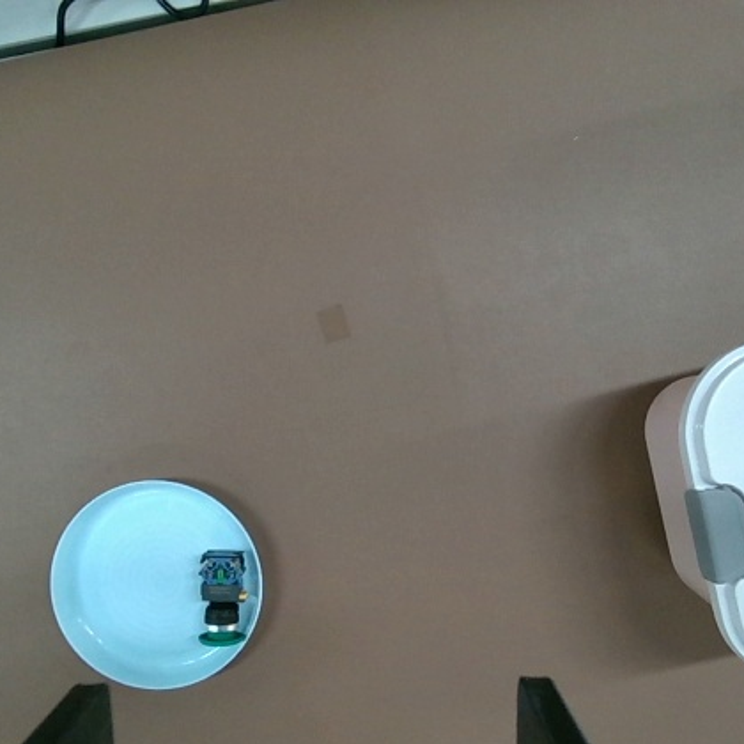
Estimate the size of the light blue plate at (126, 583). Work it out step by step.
Actual span ≈ 18.1 cm
Edge pixels: (52, 584), (261, 584)
Apparent span = 261 − 52 = 209 px
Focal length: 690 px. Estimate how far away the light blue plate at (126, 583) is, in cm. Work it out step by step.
Distance = focal length × actual span / apparent span = 690 × 18.1 / 209 = 59.8 cm
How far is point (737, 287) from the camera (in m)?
0.598
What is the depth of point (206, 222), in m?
0.596
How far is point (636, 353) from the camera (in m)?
0.601
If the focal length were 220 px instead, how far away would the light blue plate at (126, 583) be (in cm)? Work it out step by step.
Distance = focal length × actual span / apparent span = 220 × 18.1 / 209 = 19.1 cm
